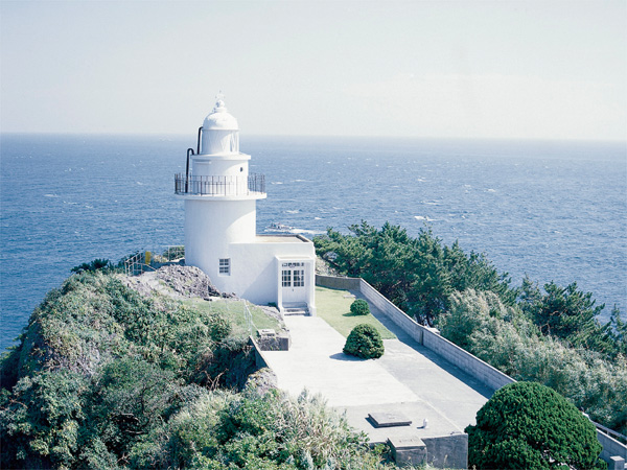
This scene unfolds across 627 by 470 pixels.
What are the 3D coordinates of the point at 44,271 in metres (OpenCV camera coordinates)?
(-22.78, 3.05, 55.56)

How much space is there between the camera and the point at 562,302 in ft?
101

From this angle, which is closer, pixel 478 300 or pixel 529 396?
pixel 529 396

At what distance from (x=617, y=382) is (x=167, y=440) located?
13085 millimetres

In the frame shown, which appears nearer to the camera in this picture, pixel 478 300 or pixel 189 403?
pixel 189 403

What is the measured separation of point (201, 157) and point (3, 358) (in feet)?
38.2

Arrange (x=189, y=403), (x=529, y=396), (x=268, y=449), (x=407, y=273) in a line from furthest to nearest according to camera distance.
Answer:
1. (x=407, y=273)
2. (x=189, y=403)
3. (x=529, y=396)
4. (x=268, y=449)

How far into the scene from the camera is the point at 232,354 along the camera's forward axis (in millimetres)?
21688

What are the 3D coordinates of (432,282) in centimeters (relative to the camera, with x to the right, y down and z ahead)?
(599, 240, 3312)

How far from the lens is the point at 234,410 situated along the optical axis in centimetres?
1319

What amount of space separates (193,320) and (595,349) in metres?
17.6

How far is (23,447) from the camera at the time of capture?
59.2ft

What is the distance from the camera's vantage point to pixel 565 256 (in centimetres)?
6925

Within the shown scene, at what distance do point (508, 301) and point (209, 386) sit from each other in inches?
690

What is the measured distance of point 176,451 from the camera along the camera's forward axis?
15.0 meters

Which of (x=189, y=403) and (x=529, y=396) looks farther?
(x=189, y=403)

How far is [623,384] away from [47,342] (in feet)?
56.2

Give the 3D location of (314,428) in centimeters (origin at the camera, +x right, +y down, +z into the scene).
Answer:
(1, 369, 1249)

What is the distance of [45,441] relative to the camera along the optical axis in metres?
17.9

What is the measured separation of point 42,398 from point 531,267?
53051 mm

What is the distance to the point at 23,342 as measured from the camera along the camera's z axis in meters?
23.0

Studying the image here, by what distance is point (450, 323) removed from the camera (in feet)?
86.5

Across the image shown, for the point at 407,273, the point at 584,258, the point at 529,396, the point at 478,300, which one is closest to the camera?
the point at 529,396
